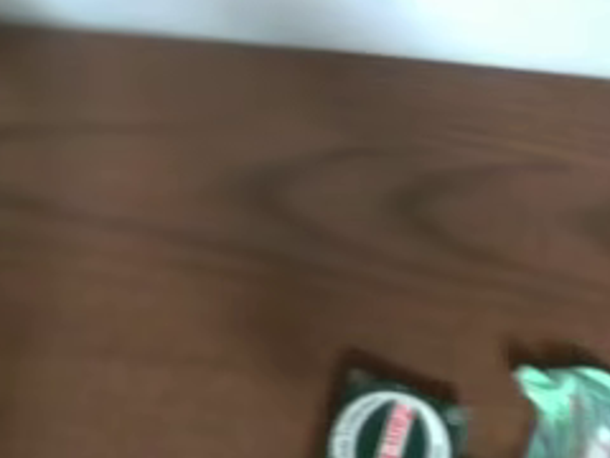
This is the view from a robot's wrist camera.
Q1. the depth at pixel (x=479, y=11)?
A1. The camera is 472 mm from pixel (x=479, y=11).

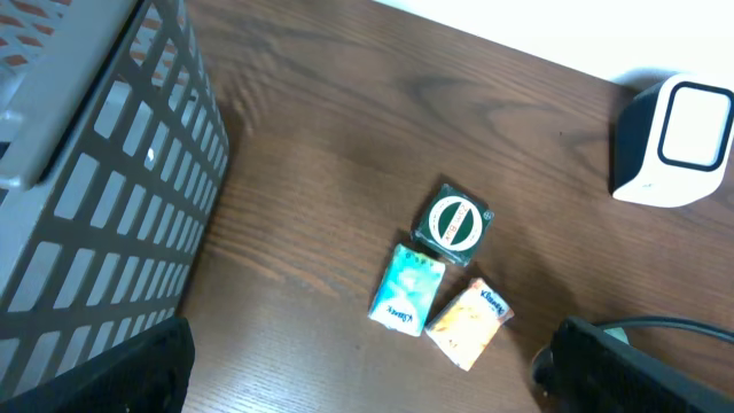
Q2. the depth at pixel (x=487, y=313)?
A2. The camera is 357 mm from pixel (x=487, y=313).

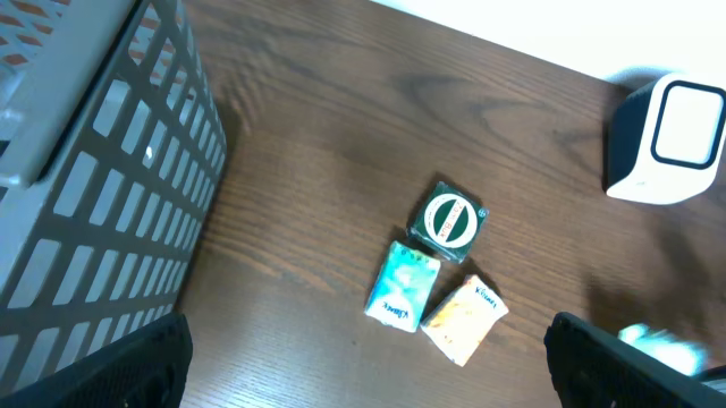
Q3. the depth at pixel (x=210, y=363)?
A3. The camera is 348 mm from pixel (x=210, y=363).

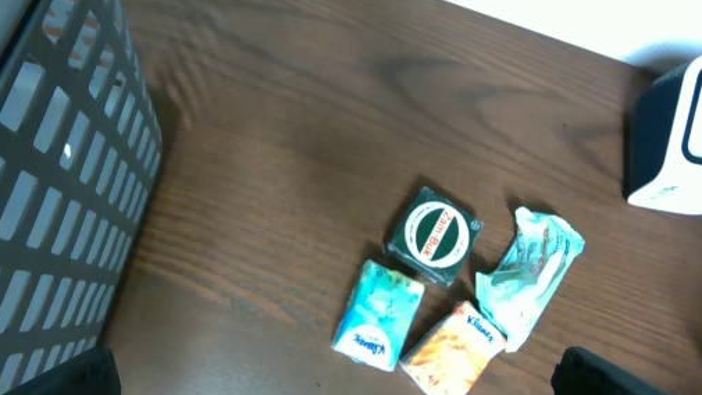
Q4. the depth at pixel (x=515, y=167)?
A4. The camera is 437 mm from pixel (x=515, y=167).

